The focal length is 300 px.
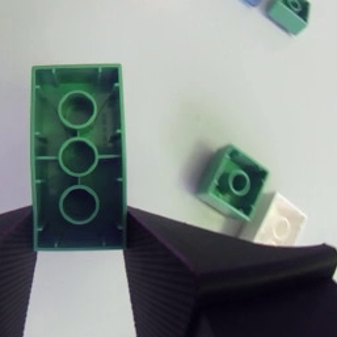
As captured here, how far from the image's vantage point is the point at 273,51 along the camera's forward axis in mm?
213

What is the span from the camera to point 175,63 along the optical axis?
186 mm

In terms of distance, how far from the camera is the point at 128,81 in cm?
17.5

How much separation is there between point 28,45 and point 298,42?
0.215 metres

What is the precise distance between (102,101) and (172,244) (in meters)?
0.069

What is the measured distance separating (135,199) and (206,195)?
0.040 m

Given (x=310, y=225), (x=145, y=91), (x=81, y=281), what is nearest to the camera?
(x=81, y=281)

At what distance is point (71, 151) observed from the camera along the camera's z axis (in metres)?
0.107

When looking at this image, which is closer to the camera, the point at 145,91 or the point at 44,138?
the point at 44,138

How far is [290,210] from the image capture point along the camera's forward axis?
18.4cm

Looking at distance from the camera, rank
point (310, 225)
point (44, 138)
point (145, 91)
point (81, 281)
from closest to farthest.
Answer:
point (44, 138)
point (81, 281)
point (145, 91)
point (310, 225)

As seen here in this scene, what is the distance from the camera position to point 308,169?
0.208m

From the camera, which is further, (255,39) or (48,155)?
(255,39)

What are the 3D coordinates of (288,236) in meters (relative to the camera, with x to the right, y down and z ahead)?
(0.083, 0.046, 0.186)

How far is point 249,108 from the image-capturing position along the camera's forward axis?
19.8 cm

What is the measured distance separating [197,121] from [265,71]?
73 millimetres

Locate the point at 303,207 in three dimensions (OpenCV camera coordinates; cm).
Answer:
(10.1, 3.0, 20.3)

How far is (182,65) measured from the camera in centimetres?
18.8

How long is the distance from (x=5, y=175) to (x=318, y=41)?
27.4 centimetres

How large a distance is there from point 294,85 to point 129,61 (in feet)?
0.429

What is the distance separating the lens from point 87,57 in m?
0.170

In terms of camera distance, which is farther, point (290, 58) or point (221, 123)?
point (290, 58)

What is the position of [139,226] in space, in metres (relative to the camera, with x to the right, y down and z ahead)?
(-0.008, 0.018, 0.090)
